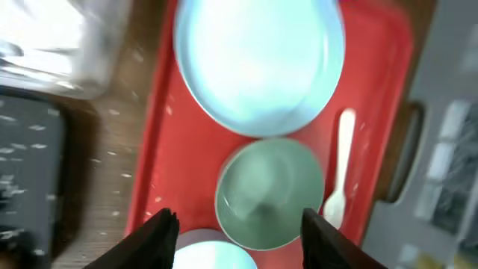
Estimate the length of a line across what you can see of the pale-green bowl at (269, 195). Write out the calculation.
Actual size ≈ 12.3 cm
Edge pixels: (233, 241), (303, 144)
Size in the image = √((303 - 233)² + (241 - 144)²) = 120 px
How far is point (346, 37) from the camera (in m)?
0.295
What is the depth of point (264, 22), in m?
0.258
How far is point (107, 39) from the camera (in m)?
0.217
